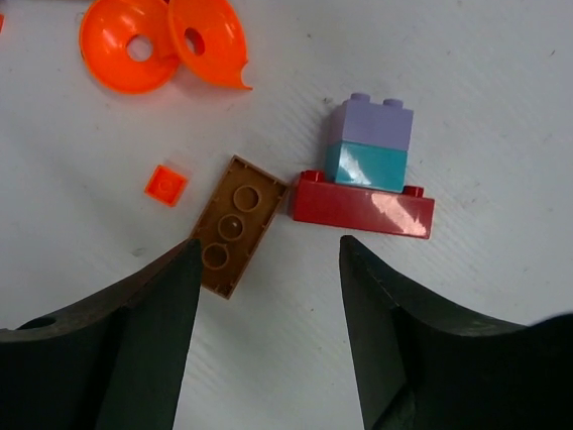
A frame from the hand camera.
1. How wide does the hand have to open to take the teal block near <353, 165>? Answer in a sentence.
The estimated width of the teal block near <353, 165> is 0.019 m.
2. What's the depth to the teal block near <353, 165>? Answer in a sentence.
In this image, the depth of the teal block near <353, 165> is roughly 0.179 m.
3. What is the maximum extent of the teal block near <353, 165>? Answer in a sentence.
The span of the teal block near <353, 165> along its longest direction is 0.037 m.
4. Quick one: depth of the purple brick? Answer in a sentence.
From where the picture was taken, the purple brick is about 0.179 m away.
